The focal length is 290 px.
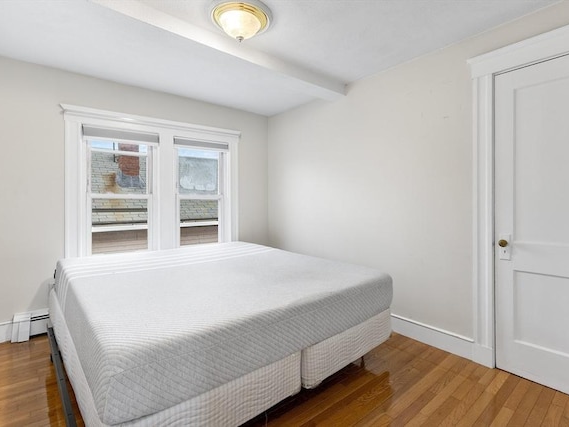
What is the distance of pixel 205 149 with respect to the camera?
380 cm

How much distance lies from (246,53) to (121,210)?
225 centimetres

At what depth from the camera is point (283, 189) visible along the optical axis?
13.6 ft

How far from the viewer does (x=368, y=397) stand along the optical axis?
1.83 metres

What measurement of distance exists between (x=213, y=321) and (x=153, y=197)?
2479 mm

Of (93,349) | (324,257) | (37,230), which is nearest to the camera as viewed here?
(93,349)

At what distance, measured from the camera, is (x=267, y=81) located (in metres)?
3.06

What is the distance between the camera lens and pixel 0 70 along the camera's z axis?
255 cm

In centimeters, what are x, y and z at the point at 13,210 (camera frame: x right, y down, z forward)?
(-242, -3, 262)

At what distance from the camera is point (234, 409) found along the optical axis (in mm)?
1347

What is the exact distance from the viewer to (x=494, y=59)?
215cm

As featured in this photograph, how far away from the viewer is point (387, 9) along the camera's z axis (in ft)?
6.51

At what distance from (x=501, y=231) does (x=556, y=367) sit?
93cm

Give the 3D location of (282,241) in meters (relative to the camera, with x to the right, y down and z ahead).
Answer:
(-0.03, 0.40, 4.19)

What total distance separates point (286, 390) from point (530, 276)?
184cm

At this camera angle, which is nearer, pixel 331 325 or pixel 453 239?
pixel 331 325

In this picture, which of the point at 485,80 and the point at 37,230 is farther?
the point at 37,230

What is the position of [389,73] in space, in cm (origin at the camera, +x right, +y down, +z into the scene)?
(101, -135, 284)

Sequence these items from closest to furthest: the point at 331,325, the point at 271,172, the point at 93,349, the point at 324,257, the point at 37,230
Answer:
the point at 93,349, the point at 331,325, the point at 37,230, the point at 324,257, the point at 271,172

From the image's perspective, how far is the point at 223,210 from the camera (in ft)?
13.3

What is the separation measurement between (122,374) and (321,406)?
1.20 m

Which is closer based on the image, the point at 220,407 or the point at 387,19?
the point at 220,407

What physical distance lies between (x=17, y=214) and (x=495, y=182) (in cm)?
401
